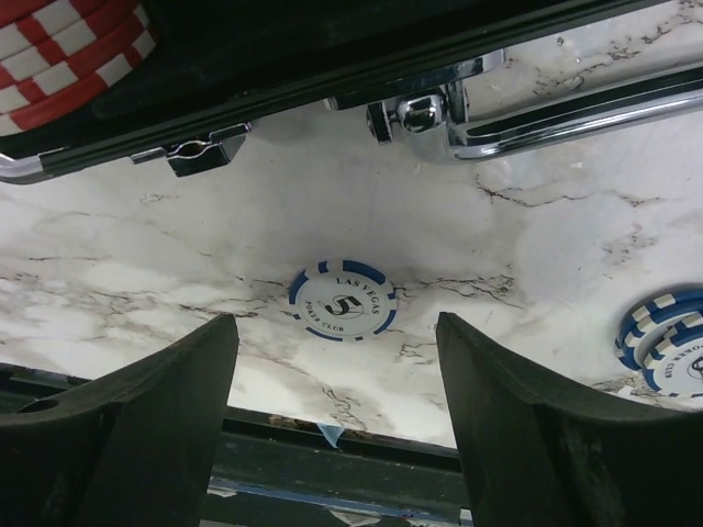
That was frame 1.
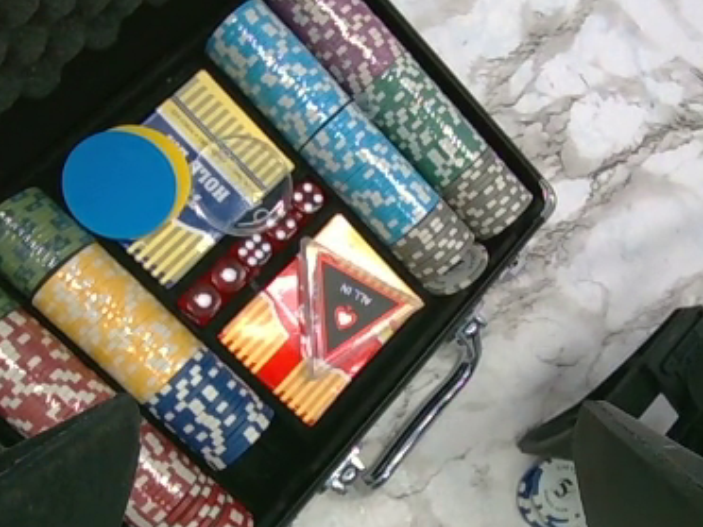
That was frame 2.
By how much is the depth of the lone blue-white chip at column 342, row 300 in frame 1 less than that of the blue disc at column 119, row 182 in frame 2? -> 7.0 in
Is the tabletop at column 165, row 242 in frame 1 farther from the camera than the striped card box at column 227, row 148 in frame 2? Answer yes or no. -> no
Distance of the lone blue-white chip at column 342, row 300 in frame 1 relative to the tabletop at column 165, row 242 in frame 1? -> 2.6 in
